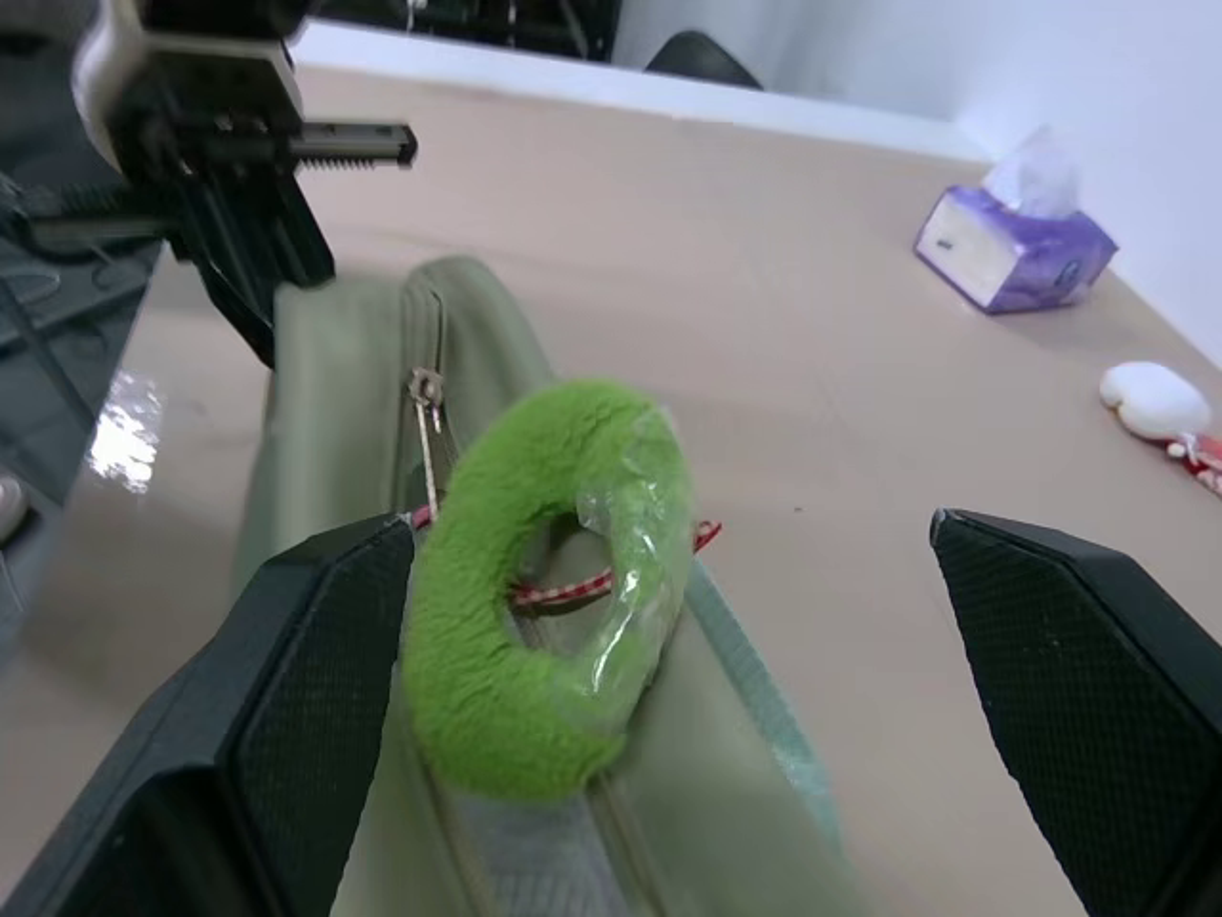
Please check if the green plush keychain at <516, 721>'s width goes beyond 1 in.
Yes.
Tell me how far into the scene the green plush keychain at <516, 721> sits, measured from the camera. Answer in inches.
Roughly 5.1 in from the viewpoint.
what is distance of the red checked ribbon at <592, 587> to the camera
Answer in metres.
It's about 0.145 m away.
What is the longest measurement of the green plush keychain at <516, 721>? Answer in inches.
That's around 3.1 in.
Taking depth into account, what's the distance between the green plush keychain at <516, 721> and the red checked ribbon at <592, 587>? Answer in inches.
1.1 in
